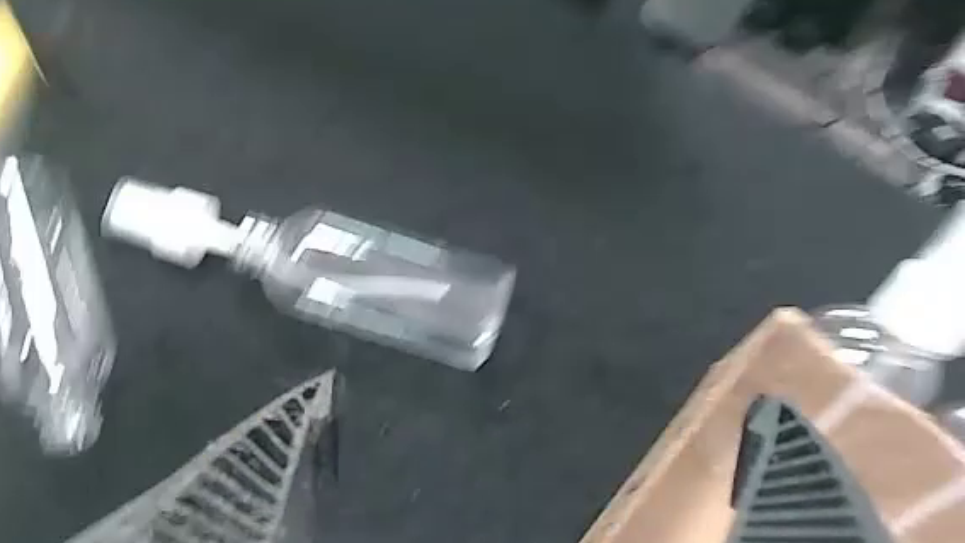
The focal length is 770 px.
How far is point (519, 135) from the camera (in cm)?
36.9
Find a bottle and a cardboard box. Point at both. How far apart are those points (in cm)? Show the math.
Bottle: at (426, 298), depth ~ 31.5 cm
Cardboard box: at (902, 443), depth ~ 28.5 cm
Offset across the image ~ 18.2 cm
Depth offset = 31.5 - 28.5 = 3.0 cm
Straight-line distance = sqrt(offset across the image**2 + depth offset**2) = sqrt(18.2**2 + 3.0**2) = 18.4 cm
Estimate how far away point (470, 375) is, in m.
0.308
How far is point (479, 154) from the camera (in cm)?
36.0
